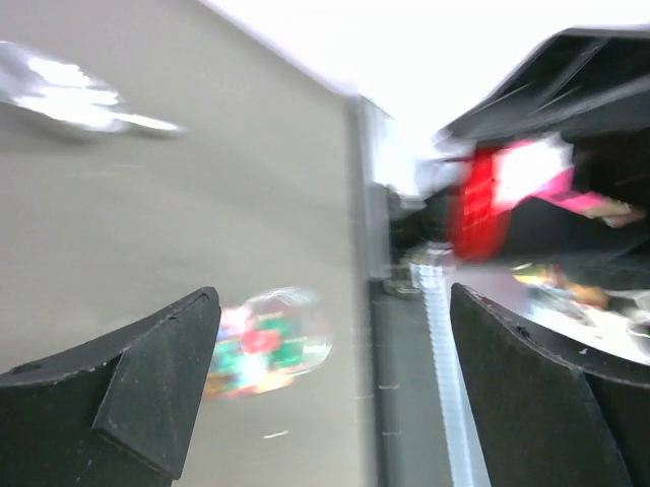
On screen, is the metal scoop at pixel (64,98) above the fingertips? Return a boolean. true
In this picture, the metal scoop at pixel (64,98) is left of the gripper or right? left
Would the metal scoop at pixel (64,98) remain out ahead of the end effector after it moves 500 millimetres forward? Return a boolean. false
